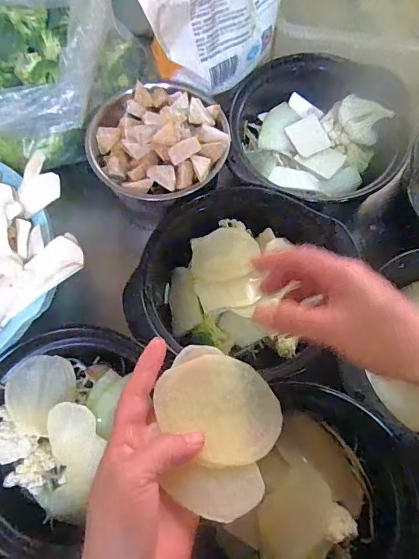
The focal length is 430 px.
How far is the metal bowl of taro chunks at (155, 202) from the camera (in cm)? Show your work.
Opposite edges: (104, 184), (212, 99)
True size: about 13.8 cm
Size in pixels = sqrt((212 - 104)^2 + (184 - 99)^2) = 137 px
Distance = focal length * true size / size in pixels = 430 * 13.8 / 137 = 43.3 cm
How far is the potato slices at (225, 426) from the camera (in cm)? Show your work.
Opposite edges: (217, 349), (218, 523)
True size: about 11.0 cm
Size in pixels = sqrt((218 - 217)^2 + (523 - 349)^2) = 174 px
Distance = focal length * true size / size in pixels = 430 * 11.0 / 174 = 27.2 cm
